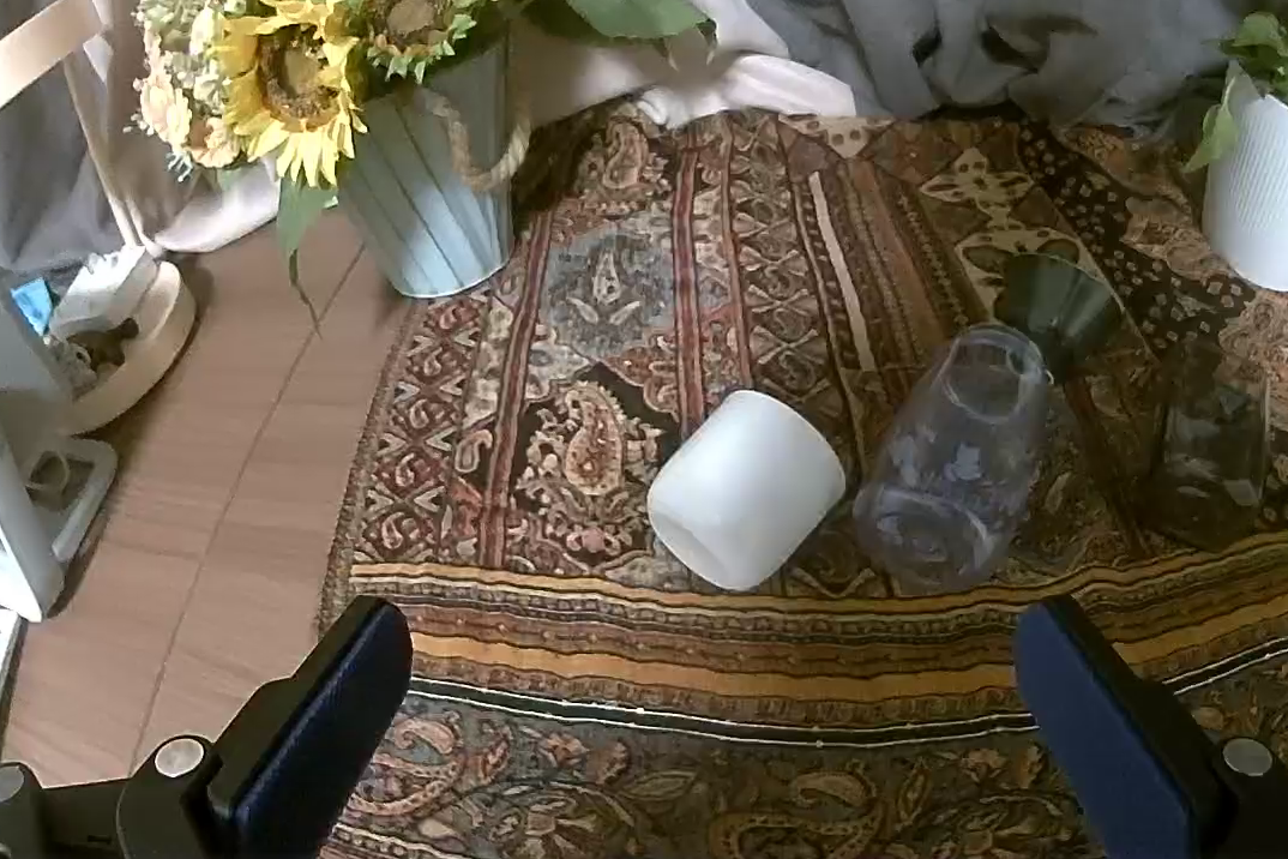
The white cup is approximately 8 cm in width.
